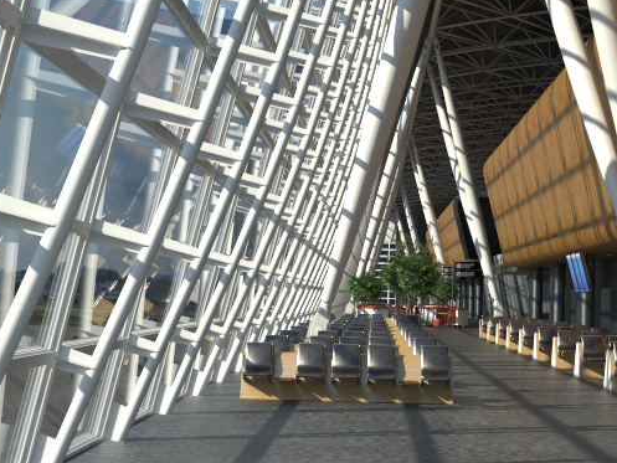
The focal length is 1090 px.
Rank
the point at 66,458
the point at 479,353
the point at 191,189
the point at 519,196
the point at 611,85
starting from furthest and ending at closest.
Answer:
the point at 519,196 > the point at 479,353 > the point at 611,85 > the point at 191,189 > the point at 66,458

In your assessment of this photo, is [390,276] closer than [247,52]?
No

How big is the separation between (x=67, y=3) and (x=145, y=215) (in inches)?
166

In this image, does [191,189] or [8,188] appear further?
[191,189]

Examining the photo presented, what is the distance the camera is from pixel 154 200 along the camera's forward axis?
11.7m

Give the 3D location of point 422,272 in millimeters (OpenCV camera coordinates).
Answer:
(5808, 2125, 56412)

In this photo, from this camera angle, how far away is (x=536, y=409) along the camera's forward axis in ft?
53.1

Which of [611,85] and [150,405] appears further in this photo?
[611,85]

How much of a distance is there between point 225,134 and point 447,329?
4010 cm

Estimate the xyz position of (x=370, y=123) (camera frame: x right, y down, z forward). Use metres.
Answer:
(1.32, -2.30, 23.85)

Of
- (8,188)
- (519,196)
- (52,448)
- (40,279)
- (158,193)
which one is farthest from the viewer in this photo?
(519,196)

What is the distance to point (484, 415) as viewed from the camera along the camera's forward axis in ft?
49.8

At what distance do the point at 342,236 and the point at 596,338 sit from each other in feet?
19.0

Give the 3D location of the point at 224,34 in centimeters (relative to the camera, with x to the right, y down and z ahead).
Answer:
(-101, -233, 1312)

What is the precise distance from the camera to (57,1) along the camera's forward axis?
727cm

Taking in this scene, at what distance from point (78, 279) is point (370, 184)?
610 inches

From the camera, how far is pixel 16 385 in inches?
333

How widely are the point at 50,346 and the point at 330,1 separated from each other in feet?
23.6

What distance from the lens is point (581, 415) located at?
608 inches

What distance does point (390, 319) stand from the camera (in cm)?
4383

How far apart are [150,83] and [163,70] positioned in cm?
39

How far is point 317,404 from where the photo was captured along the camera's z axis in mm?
16219

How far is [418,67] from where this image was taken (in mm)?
55433
